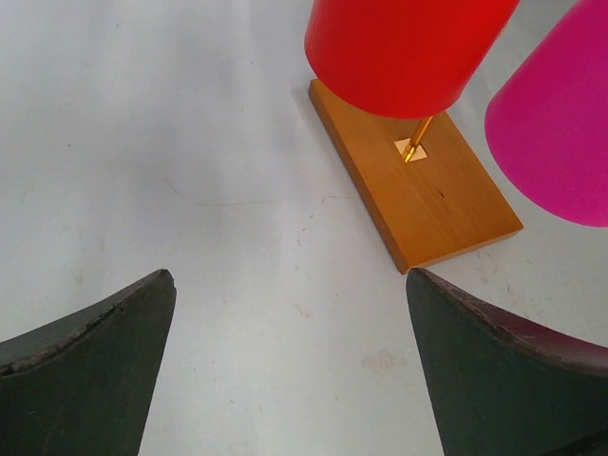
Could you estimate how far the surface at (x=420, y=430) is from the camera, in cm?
28.9 cm

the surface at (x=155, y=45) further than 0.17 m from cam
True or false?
true

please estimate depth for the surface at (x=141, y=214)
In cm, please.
33.4 cm

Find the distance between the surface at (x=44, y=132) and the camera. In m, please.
0.357 m

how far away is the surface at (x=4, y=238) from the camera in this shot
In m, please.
0.308 m

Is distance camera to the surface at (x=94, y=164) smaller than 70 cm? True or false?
true

